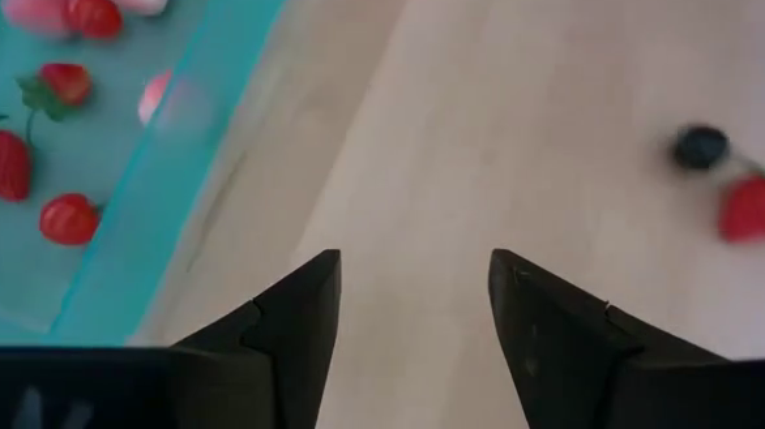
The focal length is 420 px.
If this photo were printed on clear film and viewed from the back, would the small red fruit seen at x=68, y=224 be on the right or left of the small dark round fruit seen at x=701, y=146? right
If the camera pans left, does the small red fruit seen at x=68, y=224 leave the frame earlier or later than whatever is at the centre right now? later
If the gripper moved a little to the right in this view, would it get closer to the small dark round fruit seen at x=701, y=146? yes
